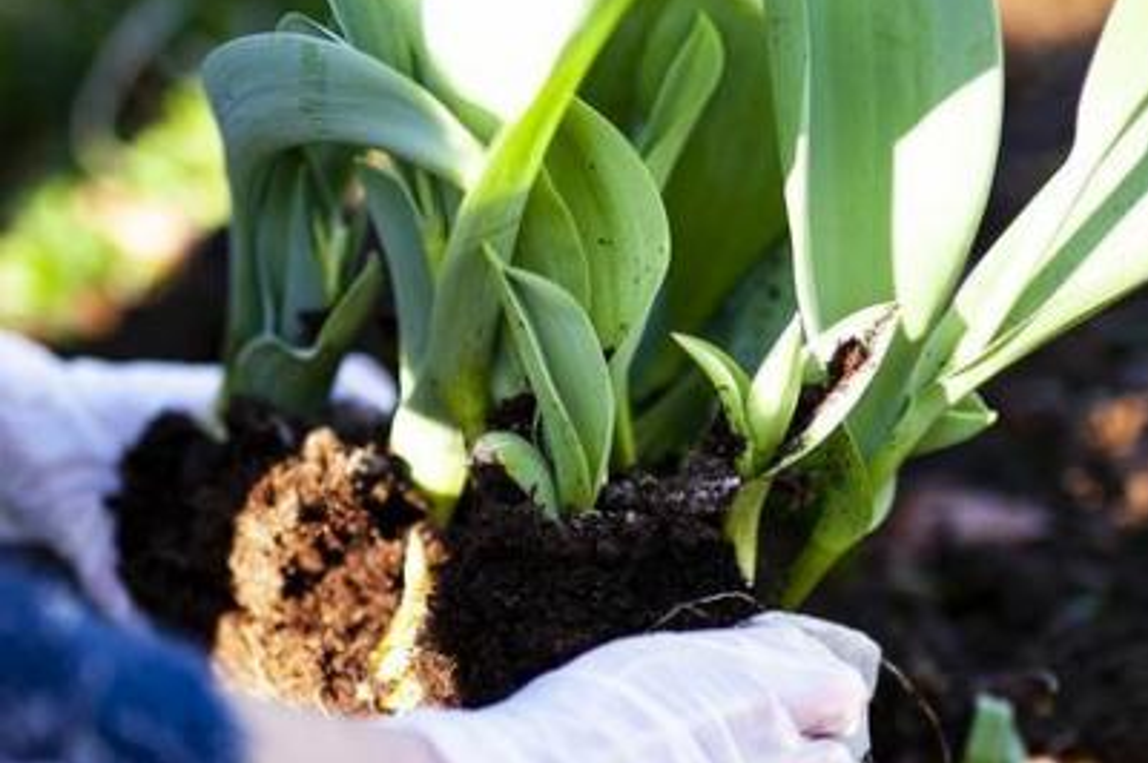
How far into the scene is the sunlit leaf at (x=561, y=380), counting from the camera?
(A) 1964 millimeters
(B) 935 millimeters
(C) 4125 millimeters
(B)
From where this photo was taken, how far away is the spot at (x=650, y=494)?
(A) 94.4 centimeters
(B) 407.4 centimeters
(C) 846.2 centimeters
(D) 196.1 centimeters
(A)
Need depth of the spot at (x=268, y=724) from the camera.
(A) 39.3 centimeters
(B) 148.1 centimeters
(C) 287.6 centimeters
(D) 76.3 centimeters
(D)
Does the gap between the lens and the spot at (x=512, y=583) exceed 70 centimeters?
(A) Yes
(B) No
(A)
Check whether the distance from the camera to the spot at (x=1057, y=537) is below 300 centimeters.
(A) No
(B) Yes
(B)
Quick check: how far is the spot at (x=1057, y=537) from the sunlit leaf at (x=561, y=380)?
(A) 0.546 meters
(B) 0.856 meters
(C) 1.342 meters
(A)
